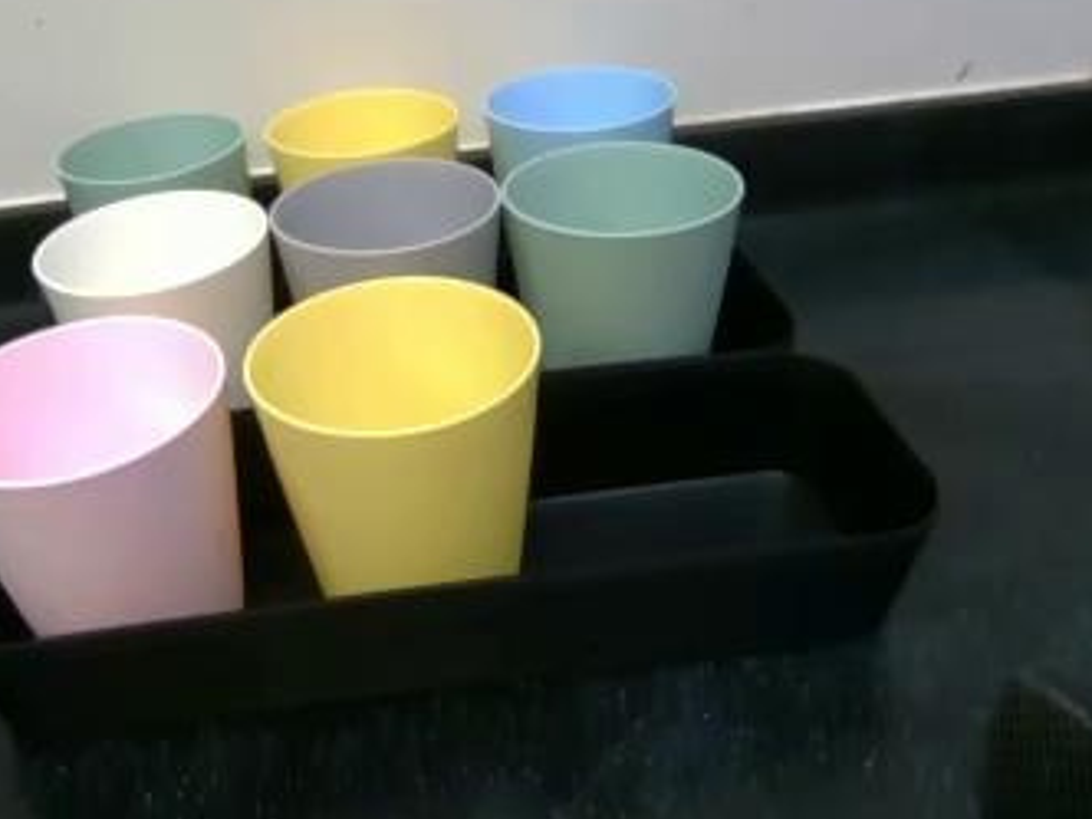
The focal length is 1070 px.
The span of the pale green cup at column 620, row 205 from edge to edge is 67 mm.
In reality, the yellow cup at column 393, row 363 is 64 mm wide.
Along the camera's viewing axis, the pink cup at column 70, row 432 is 285 mm out.
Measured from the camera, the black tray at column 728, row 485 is 345 mm away.
